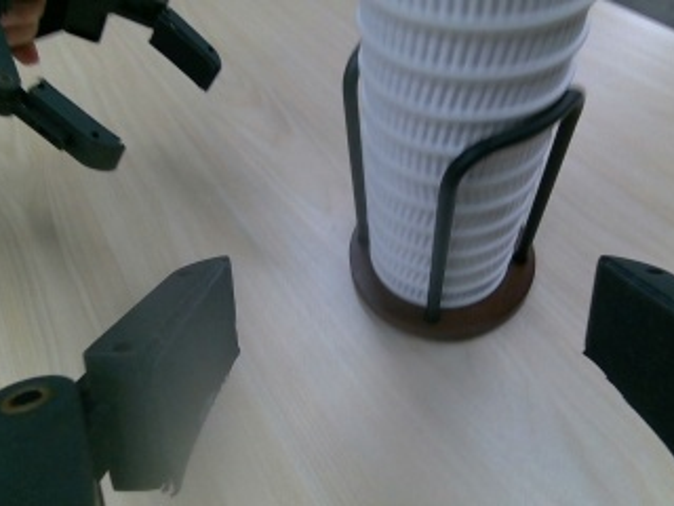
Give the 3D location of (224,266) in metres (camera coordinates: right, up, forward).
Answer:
(-0.022, -0.003, 0.091)

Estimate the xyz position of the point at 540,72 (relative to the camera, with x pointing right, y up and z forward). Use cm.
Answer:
(6.2, 5.5, 13.6)

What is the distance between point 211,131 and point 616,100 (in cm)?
31.9

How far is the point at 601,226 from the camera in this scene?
0.28 m

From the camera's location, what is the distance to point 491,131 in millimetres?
149

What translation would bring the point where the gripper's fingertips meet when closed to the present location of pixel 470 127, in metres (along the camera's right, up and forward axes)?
(0.027, 0.048, 0.037)

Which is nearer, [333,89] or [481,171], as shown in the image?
[481,171]

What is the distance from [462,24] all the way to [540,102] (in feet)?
0.14

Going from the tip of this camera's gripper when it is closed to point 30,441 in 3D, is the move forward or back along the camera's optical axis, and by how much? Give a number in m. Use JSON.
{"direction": "back", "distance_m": 0.057}

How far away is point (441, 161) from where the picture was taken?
0.16m

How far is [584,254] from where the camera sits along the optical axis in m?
0.27

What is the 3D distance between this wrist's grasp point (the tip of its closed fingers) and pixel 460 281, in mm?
117

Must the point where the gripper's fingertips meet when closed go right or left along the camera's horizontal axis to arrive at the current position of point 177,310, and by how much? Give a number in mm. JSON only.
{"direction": "left", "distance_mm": 42}

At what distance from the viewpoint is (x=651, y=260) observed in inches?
10.22

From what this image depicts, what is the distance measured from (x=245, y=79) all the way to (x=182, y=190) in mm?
133

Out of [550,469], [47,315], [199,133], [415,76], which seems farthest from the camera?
[199,133]

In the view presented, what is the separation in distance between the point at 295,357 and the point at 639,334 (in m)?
0.19

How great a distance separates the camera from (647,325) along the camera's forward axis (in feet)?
0.25

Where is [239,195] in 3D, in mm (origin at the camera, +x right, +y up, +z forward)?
(-67, 40, 324)

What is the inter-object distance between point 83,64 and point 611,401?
50.6 centimetres

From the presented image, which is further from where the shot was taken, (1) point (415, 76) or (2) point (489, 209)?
(2) point (489, 209)

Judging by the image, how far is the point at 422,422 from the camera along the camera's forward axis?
22.1cm

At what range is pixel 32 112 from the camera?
19.5cm

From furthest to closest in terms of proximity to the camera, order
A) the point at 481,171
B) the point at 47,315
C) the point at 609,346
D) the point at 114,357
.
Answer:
the point at 47,315 > the point at 481,171 > the point at 609,346 > the point at 114,357

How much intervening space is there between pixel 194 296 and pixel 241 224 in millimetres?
233

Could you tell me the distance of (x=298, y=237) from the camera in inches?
11.68

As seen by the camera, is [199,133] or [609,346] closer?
[609,346]
